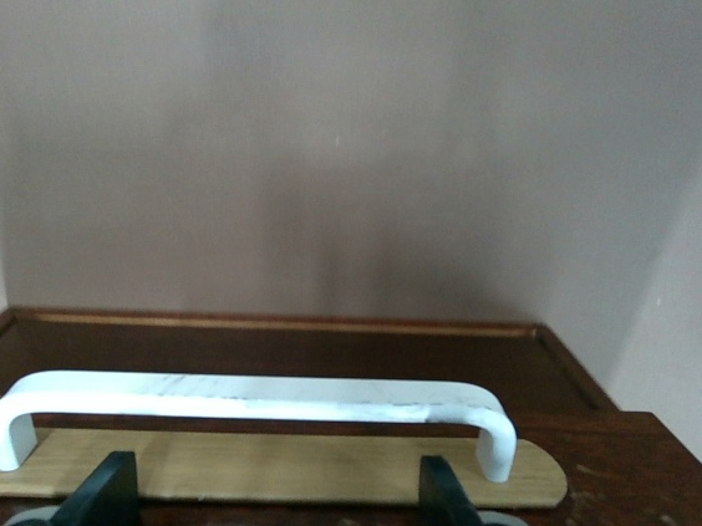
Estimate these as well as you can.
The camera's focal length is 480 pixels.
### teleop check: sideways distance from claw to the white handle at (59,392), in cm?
6.4 cm to the left

